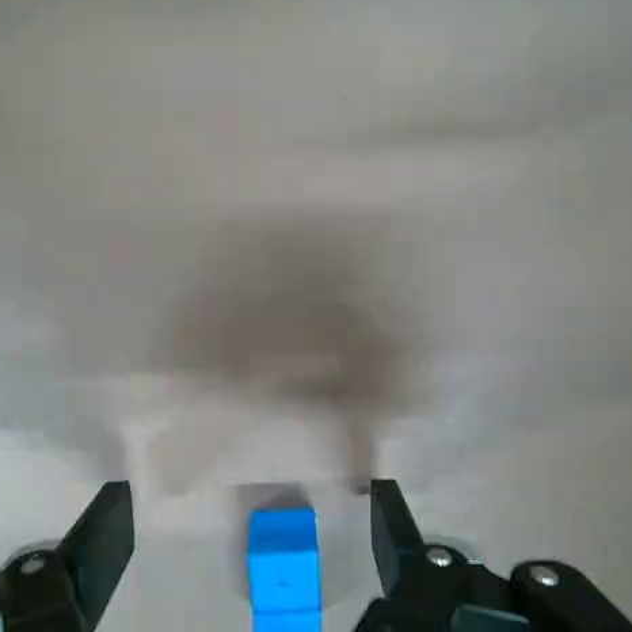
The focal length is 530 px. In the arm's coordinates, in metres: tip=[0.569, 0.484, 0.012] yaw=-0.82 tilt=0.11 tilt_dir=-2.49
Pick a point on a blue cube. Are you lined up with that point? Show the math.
Blue cube: at (285, 564)
Where the gripper would land: (256, 483)
Error right in the image ≈ 0.010 m
Error up in the image ≈ -0.012 m
Image right, in the arm's axes = (cos(yaw), sin(yaw)) = (cos(-0.82), sin(-0.82)) = (0.682, -0.731)
Image up, in the arm's axes = (-sin(yaw), cos(yaw)) = (0.731, 0.682)
Move = error right × image right + error up × image up = 0.010 × (0.682, -0.731) + (-0.012) × (0.731, 0.682) = (-0.002, -0.015) m
Target = tip + move = (0.569, 0.484) + (-0.002, -0.015) = (0.567, 0.469) m
Length of the move = √((-0.002)² + (-0.015)²) = 0.015 m
Lined up (within 0.02 m)? 0.015 < 0.02, so yes
